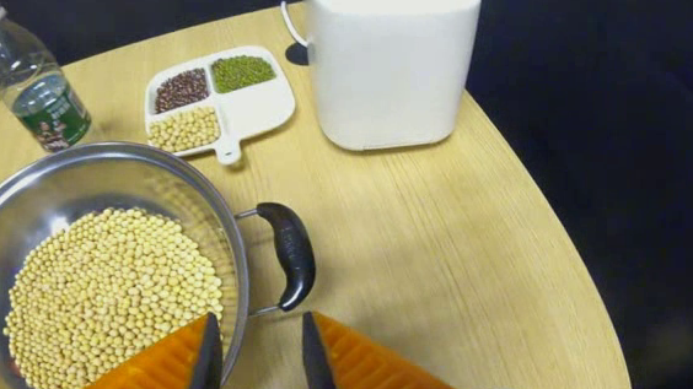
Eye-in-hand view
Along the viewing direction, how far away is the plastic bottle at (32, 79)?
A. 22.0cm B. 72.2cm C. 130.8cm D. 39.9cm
A
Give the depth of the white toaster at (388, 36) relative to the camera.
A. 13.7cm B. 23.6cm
B
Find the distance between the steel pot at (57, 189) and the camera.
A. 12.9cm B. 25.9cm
B
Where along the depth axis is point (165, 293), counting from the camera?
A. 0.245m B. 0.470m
A
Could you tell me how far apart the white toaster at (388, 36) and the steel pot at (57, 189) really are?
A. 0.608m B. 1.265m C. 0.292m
C
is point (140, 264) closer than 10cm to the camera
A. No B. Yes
A
